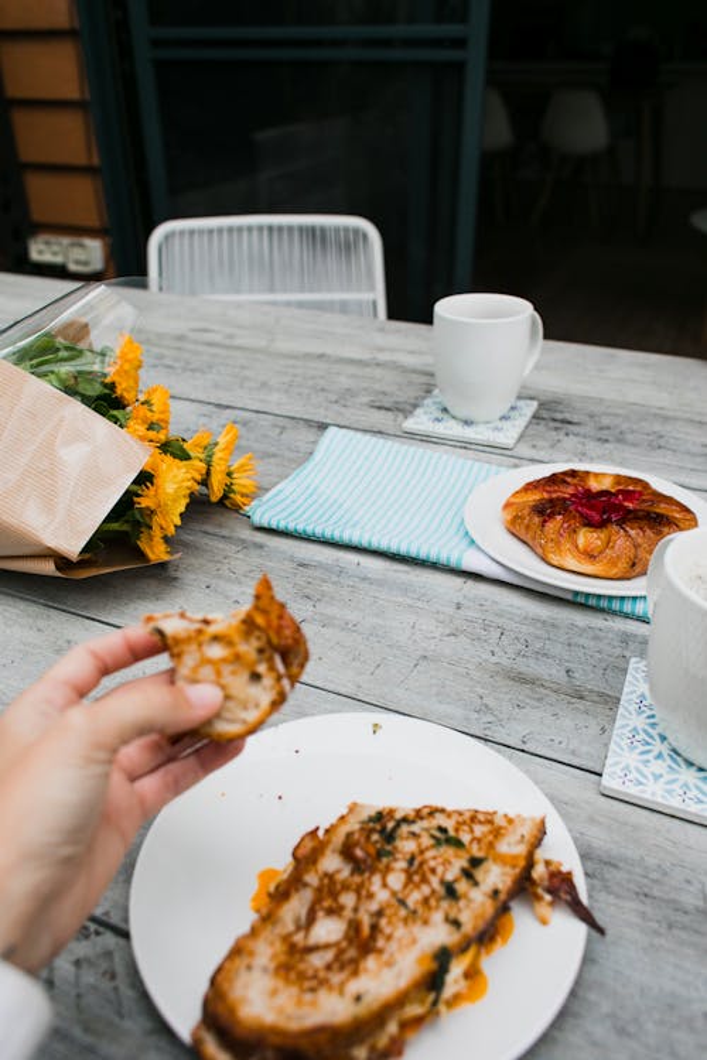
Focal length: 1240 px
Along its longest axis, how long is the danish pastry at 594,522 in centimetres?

Approximately 12.9 cm.

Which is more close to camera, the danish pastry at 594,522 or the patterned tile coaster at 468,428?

The danish pastry.

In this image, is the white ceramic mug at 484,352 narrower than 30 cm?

Yep.

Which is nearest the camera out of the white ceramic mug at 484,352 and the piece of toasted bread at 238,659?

The piece of toasted bread.

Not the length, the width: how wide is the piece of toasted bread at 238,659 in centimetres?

Approximately 8.2 cm.

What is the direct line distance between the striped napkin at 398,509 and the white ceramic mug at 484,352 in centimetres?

Approximately 17.3 cm.

